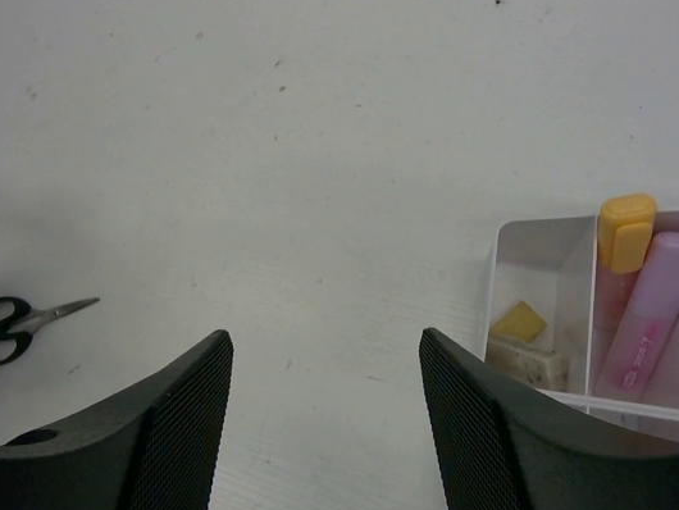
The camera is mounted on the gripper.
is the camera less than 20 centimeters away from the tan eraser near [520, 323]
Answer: Nope.
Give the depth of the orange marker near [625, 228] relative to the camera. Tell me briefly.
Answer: Looks like 23.3 centimeters.
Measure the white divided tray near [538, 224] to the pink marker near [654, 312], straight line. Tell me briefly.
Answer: Estimated: 7.3 centimeters.
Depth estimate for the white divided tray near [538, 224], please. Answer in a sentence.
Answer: It's 28.2 centimeters away.
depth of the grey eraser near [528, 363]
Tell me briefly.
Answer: 28.0 centimeters or so.
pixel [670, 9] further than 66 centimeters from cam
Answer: Nope.
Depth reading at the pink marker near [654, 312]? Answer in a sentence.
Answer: It's roughly 26.0 centimeters from the lens.
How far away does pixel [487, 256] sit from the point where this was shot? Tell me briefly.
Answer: About 35.6 centimeters from the camera.
